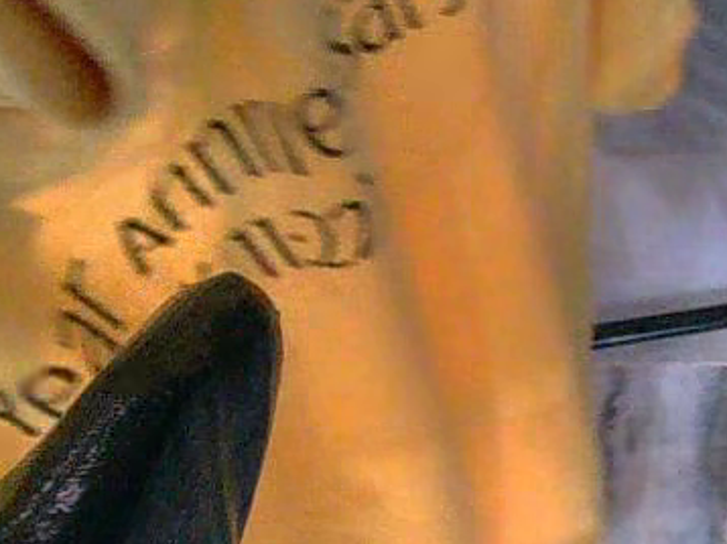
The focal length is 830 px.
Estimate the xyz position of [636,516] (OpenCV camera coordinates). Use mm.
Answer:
(252, 226, 725)

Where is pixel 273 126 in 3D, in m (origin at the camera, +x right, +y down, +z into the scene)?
(-0.020, -0.034, 0.198)

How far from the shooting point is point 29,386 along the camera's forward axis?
0.608 feet

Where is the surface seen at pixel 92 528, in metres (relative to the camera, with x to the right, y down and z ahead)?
(-0.020, 0.019, 0.064)

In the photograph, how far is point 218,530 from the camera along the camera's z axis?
0.267ft

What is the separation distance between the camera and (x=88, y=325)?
0.193 metres

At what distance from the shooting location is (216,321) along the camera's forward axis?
0.293 feet

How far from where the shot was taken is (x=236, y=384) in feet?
0.284

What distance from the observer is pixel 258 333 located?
3.72 inches

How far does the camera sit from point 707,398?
2.546 ft

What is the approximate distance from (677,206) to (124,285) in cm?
81.7

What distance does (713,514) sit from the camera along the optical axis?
2.331 ft

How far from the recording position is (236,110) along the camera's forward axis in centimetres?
19.0
